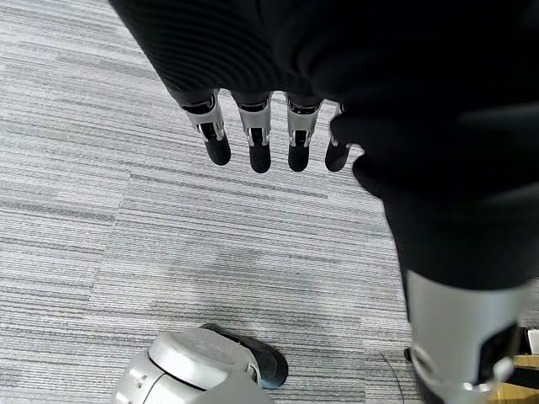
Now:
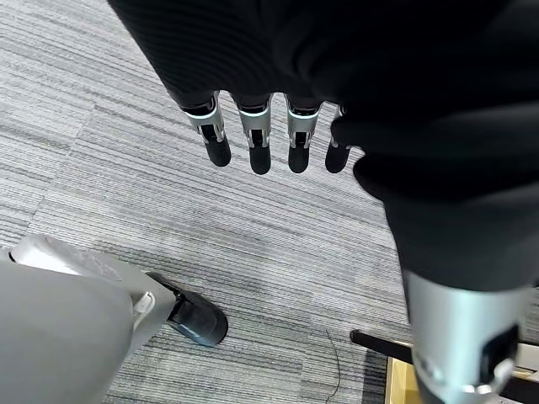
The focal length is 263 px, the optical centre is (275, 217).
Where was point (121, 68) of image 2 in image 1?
[148, 136]
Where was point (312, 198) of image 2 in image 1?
[340, 223]
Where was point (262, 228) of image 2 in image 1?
[300, 261]
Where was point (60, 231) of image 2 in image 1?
[118, 298]
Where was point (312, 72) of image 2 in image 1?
on the gripper
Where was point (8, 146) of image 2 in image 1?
[58, 226]
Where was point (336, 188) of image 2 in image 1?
[360, 209]
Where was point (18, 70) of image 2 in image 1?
[55, 154]
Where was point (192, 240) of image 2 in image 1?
[238, 285]
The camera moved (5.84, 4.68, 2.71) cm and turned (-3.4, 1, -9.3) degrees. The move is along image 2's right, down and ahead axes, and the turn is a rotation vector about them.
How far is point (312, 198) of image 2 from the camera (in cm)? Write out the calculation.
Same point in image 1: (340, 223)
Lens distortion: small
With the camera's turn undone = (340, 223) rotated by (3.4, -1, 9.3) degrees = (335, 217)
Disparity in x = 335 - 312 = 23 px
Pixels from centre = 335 - 275 = 60 px
Depth = (focal length × move right - pixels from centre × move ahead) / disparity = (263 × 5.84 - 60 × 2.71) / 23 = (1535.92 - 162.6) / 23 = 1373.32 / 23 = 59.7 cm
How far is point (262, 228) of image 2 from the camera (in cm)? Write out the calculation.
Same point in image 1: (300, 261)
Lens distortion: small
With the camera's turn undone = (300, 261) rotated by (3.4, -1, 9.3) degrees = (289, 248)
Disparity in x = 289 - 262 = 27 px
Pixels from centre = 289 - 275 = 14 px
Depth = (focal length × move right - pixels from centre × move ahead) / disparity = (263 × 5.84 - 14 × 2.71) / 27 = (1535.92 - 37.94) / 27 = 1497.98 / 27 = 55.5 cm
